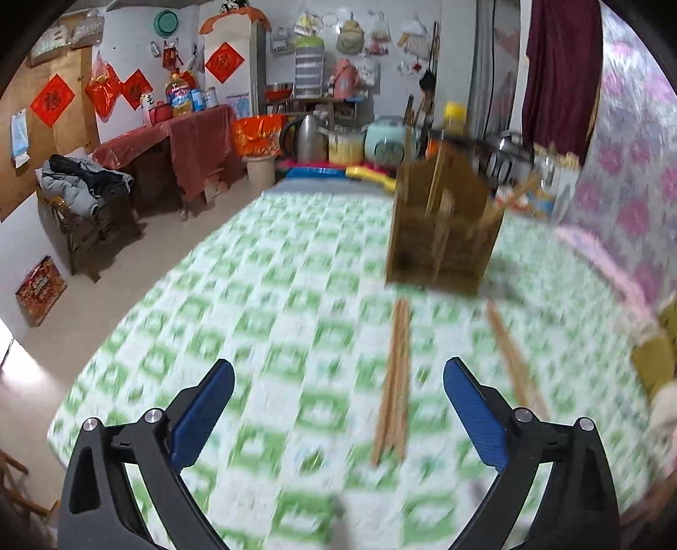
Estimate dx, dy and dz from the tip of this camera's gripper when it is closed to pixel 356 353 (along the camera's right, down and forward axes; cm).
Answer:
(1.8, 3.4, 14.0)

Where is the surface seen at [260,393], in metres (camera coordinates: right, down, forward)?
(-0.074, 0.098, 0.221)

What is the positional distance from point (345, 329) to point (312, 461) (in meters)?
0.155

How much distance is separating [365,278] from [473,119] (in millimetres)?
2331

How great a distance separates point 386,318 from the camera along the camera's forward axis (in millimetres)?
315

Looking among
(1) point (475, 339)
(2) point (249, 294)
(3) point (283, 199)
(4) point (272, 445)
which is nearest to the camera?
(4) point (272, 445)

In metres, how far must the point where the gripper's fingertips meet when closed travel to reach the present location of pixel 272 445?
0.121

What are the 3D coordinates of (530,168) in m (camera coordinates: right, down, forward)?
(0.787, -0.497, 0.775)

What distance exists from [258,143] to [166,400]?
6.813 feet

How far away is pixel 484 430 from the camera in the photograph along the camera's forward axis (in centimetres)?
7.0

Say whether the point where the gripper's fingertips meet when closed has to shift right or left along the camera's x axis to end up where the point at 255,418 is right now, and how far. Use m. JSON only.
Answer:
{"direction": "left", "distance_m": 0.074}

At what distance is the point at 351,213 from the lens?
0.586 m

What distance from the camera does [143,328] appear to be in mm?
264

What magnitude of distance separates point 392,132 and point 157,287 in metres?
0.949

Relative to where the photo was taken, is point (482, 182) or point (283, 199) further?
point (283, 199)

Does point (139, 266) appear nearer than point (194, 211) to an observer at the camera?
Yes

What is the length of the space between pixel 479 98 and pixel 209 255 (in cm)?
247.6

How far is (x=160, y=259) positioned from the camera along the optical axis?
4.240 ft

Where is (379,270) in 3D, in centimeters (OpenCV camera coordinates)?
(6.1, -2.8, 39.8)

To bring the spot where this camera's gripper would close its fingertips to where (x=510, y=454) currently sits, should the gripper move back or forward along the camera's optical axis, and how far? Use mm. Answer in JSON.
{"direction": "back", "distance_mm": 80}

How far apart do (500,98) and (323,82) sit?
5.134 ft

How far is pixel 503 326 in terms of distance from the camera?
1.013 feet

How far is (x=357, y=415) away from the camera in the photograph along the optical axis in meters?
0.212

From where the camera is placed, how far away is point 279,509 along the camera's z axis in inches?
5.40

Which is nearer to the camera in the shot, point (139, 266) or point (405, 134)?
point (405, 134)

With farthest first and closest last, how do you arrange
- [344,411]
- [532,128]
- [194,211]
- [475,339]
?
[194,211] → [532,128] → [475,339] → [344,411]

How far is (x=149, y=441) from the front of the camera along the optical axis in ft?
0.165
